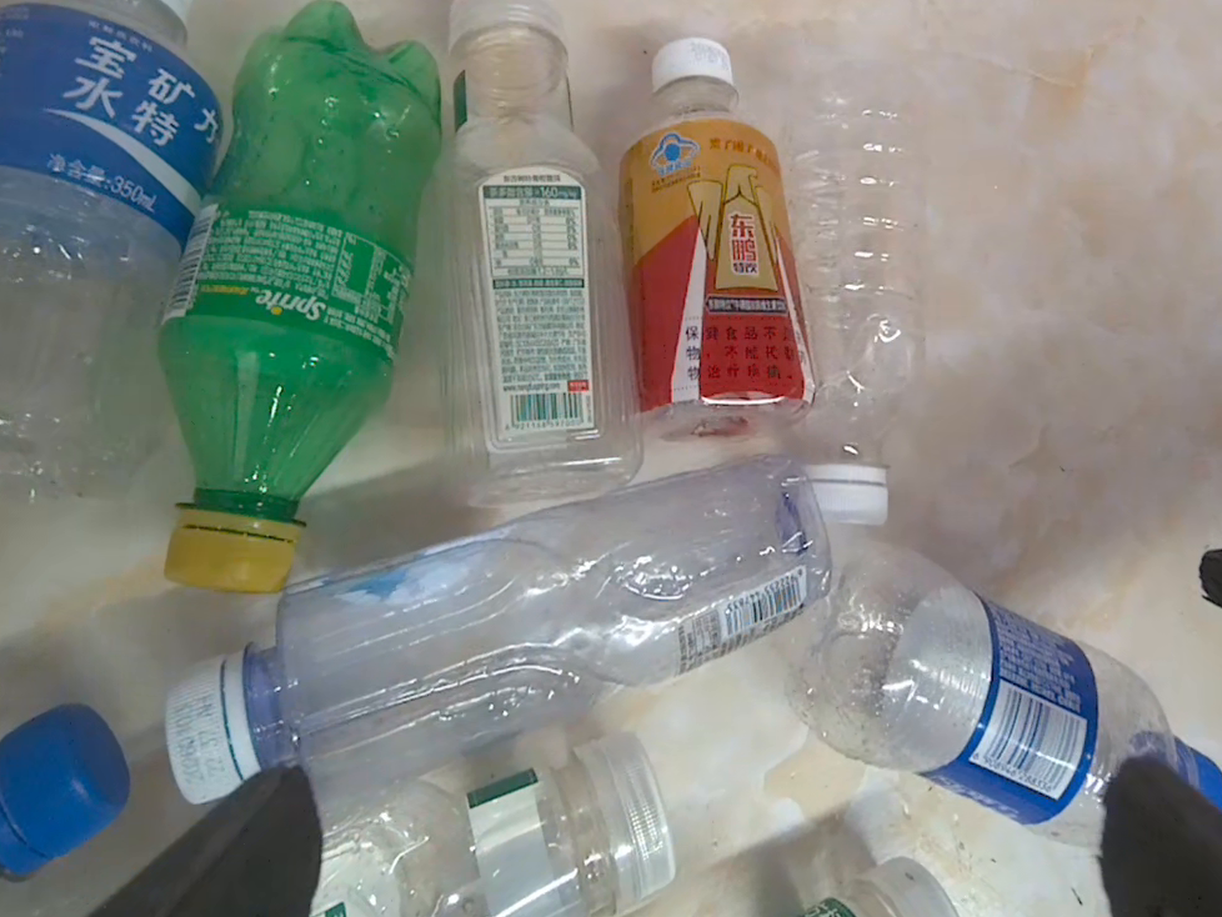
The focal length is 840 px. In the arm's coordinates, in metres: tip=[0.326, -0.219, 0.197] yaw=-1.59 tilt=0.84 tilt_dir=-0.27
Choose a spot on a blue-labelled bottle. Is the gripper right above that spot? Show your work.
Blue-labelled bottle: at (76, 143)
Going straight down, the gripper lands at: (545, 726)
Offset right in the picture ≈ -0.132 m
Offset up in the picture ≈ 0.133 m
Picture right, in the arm's axes = (cos(yaw), sin(yaw)) = (cos(-1.59), sin(-1.59)) = (-0.019, -1.000)
Picture up, in the arm's axes = (-sin(yaw), cos(yaw)) = (1.000, -0.019)
Move = offset right · picture right + offset up · picture up = -0.132 · (-0.019, -1.000) + 0.133 · (1.000, -0.019) = (0.136, 0.129) m
Target = tip + move = (0.326, -0.219) + (0.136, 0.129) = (0.462, -0.090) m
Length of the move = √(0.136² + 0.129²) = 0.187 m
Lined up (within 0.02 m)? 0.187 ≥ 0.02, so no
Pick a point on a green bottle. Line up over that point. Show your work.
Green bottle: at (284, 315)
Going straight down, the gripper lands at: (545, 726)
Offset right in the picture ≈ -0.077 m
Offset up in the picture ≈ 0.097 m
Picture right, in the arm's axes = (cos(yaw), sin(yaw)) = (cos(-1.59), sin(-1.59)) = (-0.019, -1.000)
Picture up, in the arm's axes = (-sin(yaw), cos(yaw)) = (1.000, -0.019)
Move = offset right · picture right + offset up · picture up = -0.077 · (-0.019, -1.000) + 0.097 · (1.000, -0.019) = (0.098, 0.075) m
Target = tip + move = (0.326, -0.219) + (0.098, 0.075) = (0.424, -0.144) m
Length of the move = √(0.098² + 0.075²) = 0.123 m
Lined up before moving (within 0.02 m)? 0.123 ≥ 0.02, so no
